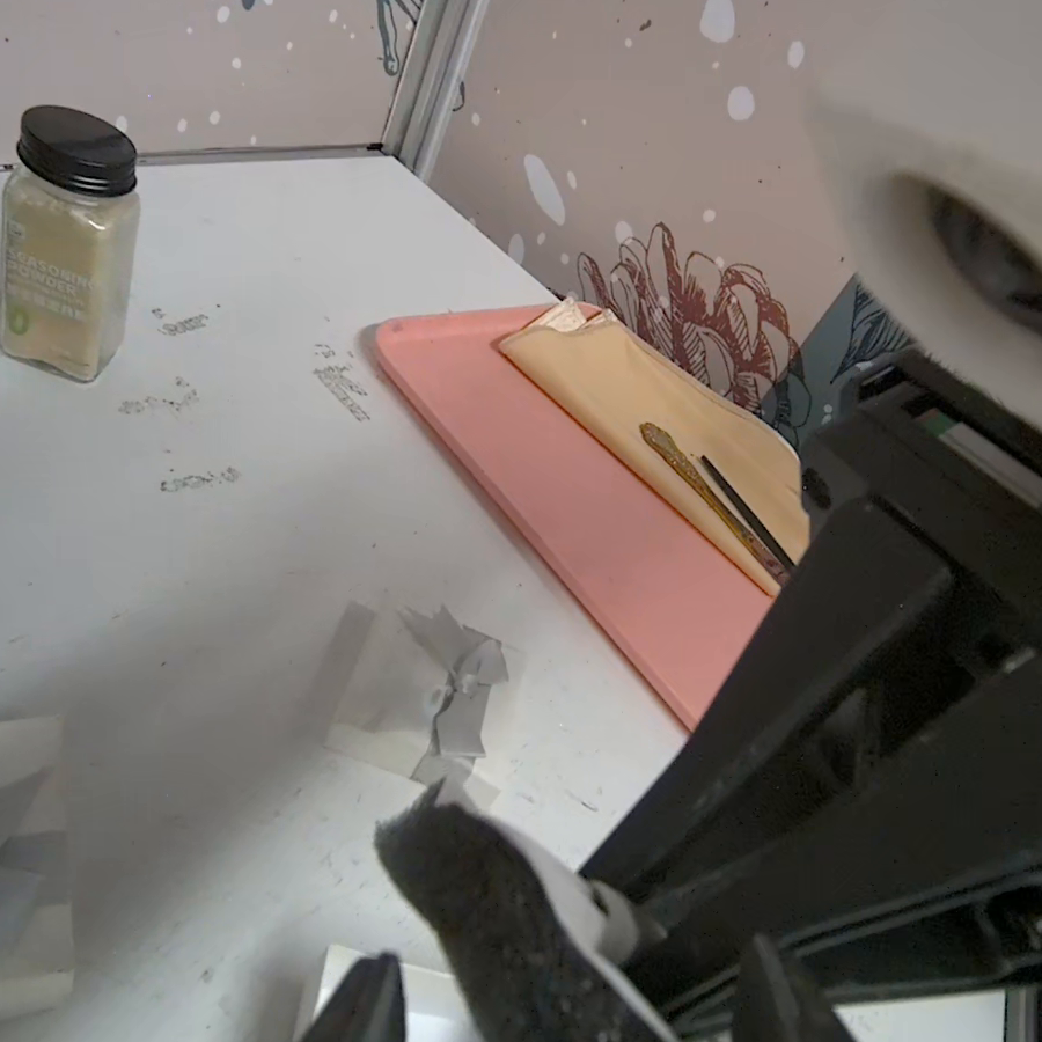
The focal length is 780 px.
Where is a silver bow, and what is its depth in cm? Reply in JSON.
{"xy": [470, 657], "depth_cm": 35.3}
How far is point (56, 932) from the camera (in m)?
0.210
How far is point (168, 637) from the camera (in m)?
0.320
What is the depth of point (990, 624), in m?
0.109
